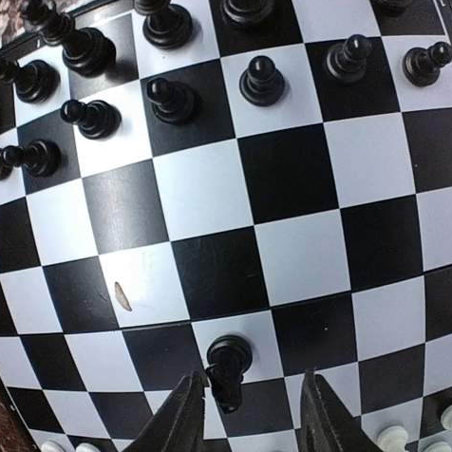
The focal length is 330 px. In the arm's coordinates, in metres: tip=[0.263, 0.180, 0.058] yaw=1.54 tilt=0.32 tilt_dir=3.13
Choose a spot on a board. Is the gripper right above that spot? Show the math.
Board: at (320, 226)
Where the gripper would land: (253, 351)
Gap right in the picture ≈ 0.025 m
Gap up in the picture ≈ 0.048 m
Picture right, in the arm's axes = (cos(yaw), sin(yaw)) = (cos(1.54), sin(1.54)) = (0.031, 1.000)
Picture up, in the arm's axes = (-sin(yaw), cos(yaw)) = (-1.000, 0.031)
Move = gap right × picture right + gap up × picture up = 0.025 × (0.031, 1.000) + 0.048 × (-1.000, 0.031) = (-0.047, 0.026) m
Target = tip + move = (0.263, 0.180) + (-0.047, 0.026) = (0.216, 0.206) m
Distance to move = √((-0.047)² + 0.026²) = 0.054 m
Lined up (within 0.02 m)? 0.054 ≥ 0.02, so no
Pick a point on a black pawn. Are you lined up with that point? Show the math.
Black pawn: at (423, 63)
Where the gripper would land: (253, 351)
Gap right in the picture ≈ 0.064 m
Gap up in the picture ≈ 0.109 m
Picture right, in the arm's axes = (cos(yaw), sin(yaw)) = (cos(1.54), sin(1.54)) = (0.031, 1.000)
Picture up, in the arm's axes = (-sin(yaw), cos(yaw)) = (-1.000, 0.031)
Move = gap right × picture right + gap up × picture up = 0.064 × (0.031, 1.000) + 0.109 × (-1.000, 0.031) = (-0.107, 0.067) m
Target = tip + move = (0.263, 0.180) + (-0.107, 0.067) = (0.156, 0.247) m
Distance to move = √((-0.107)² + 0.067²) = 0.126 m
Lined up (within 0.02 m)? 0.126 ≥ 0.02, so no
